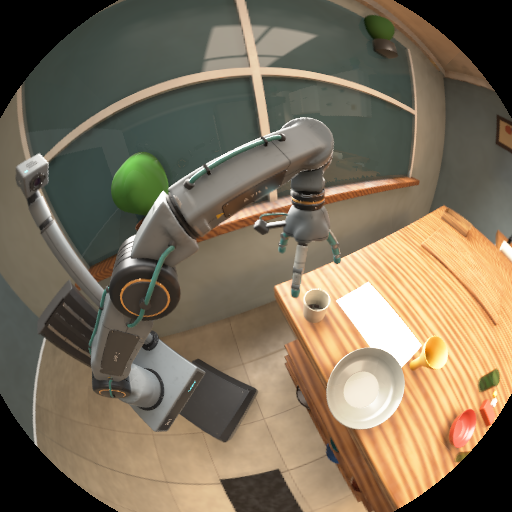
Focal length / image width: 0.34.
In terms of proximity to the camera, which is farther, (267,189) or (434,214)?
(434,214)

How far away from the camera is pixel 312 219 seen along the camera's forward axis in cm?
27.7

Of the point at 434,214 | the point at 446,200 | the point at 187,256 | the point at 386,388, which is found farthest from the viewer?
the point at 446,200

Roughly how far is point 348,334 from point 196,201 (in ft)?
1.88

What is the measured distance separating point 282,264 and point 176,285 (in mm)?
1259

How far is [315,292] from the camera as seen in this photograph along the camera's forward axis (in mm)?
547

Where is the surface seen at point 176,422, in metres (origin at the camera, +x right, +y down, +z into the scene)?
(-0.645, 1.351, 0.851)

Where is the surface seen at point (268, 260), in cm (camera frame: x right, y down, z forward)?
(9.6, 3.4, 133.9)

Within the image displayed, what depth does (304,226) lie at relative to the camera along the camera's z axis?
0.936 feet

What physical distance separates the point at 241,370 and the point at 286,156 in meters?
1.48

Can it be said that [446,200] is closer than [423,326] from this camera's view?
No

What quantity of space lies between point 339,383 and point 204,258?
3.348 ft

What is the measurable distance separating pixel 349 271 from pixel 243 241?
0.70m

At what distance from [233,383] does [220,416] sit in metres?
0.26

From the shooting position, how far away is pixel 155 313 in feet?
0.66

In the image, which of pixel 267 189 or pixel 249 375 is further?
pixel 249 375

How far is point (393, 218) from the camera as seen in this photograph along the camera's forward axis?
165.4cm

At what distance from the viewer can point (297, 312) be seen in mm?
583

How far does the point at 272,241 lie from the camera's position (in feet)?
4.07

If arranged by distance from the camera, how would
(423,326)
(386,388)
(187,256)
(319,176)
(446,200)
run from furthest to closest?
1. (446,200)
2. (423,326)
3. (386,388)
4. (319,176)
5. (187,256)

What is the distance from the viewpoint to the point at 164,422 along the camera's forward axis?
12.63 inches

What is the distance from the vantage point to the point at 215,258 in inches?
45.71

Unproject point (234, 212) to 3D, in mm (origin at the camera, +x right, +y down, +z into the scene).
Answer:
(-29, -58, 229)
